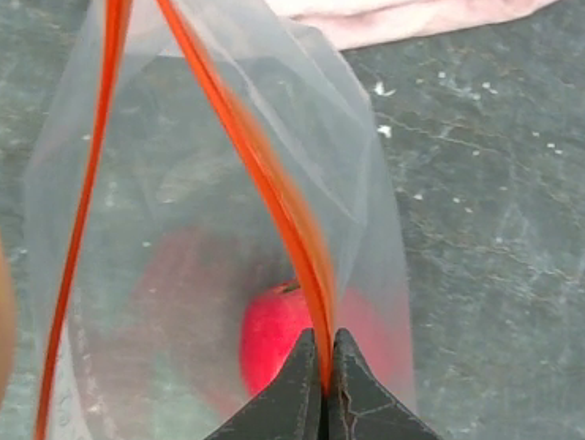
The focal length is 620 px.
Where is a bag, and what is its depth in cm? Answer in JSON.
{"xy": [187, 247], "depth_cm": 35.0}
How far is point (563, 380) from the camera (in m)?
0.429
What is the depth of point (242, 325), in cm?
35.9
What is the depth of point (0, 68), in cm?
31.5
